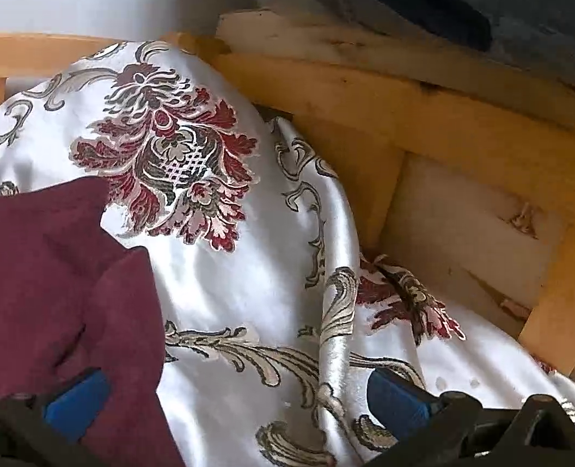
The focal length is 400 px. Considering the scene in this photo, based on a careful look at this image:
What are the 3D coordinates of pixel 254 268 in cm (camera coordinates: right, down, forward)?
(-2.1, 2.2, 25.6)

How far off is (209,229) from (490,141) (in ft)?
0.649

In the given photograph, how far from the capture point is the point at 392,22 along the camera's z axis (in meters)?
0.251

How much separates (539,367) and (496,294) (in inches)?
2.76

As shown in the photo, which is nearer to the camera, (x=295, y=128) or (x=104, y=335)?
(x=104, y=335)

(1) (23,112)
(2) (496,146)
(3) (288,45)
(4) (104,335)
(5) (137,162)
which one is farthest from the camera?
(3) (288,45)

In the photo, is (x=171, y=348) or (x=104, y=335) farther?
(x=171, y=348)

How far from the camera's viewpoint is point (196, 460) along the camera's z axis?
12.4 cm

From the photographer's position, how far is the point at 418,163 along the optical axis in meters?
0.304

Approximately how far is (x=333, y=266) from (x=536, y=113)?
0.171 meters

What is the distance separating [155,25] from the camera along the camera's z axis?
515 mm

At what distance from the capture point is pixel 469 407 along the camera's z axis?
83mm

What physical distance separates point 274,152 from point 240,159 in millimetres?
53

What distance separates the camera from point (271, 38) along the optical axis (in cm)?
44.0

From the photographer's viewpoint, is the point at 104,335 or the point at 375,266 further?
the point at 375,266

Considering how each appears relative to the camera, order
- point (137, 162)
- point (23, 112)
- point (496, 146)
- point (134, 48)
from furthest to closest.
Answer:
1. point (134, 48)
2. point (23, 112)
3. point (137, 162)
4. point (496, 146)

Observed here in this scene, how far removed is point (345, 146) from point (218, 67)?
0.231 m

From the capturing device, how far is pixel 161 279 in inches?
8.78

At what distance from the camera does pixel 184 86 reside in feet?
1.082

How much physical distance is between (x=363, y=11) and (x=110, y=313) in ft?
0.874

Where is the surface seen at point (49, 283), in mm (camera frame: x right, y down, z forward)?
(-111, 22, 164)

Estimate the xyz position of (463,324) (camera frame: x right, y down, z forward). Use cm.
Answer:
(11.7, 5.7, 24.3)

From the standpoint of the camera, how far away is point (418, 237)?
31.3 centimetres
